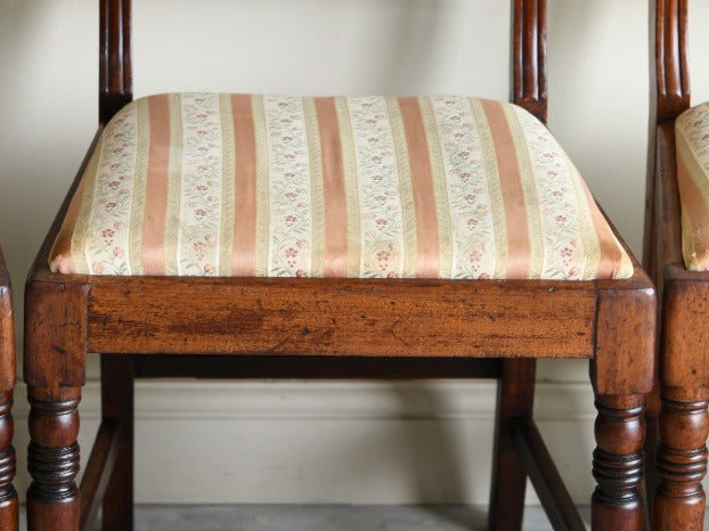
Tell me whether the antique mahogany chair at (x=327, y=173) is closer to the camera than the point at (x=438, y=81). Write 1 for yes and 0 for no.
1
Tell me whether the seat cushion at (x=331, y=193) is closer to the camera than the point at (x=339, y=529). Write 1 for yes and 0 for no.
1
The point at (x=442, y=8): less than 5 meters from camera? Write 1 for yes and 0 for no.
1
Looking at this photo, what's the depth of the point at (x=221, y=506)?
2.353 meters
